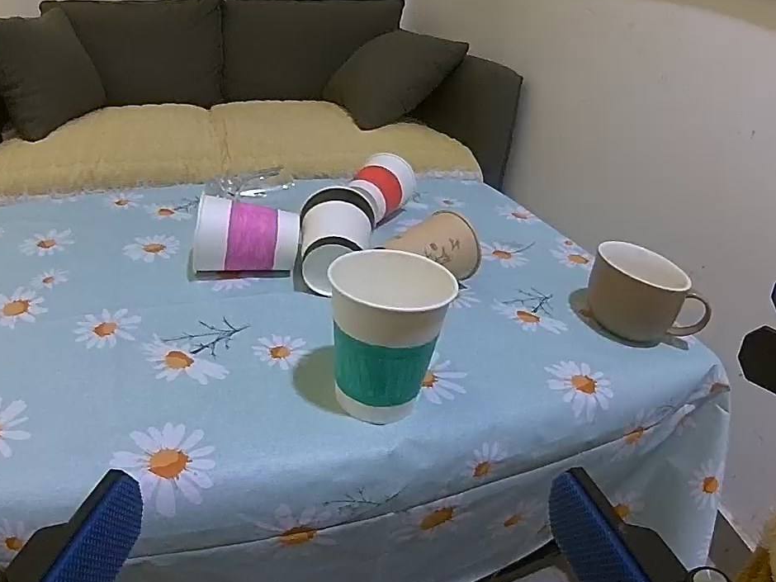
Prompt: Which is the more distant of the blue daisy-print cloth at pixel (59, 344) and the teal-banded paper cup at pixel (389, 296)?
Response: the blue daisy-print cloth

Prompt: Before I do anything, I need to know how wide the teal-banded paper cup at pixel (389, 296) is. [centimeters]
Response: 6.2 centimeters

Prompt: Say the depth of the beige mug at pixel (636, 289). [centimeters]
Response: 39.7 centimeters

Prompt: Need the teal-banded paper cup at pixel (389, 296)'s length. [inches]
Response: 4.2 inches

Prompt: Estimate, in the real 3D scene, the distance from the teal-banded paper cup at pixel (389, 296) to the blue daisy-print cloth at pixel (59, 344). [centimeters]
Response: 25.7 centimeters

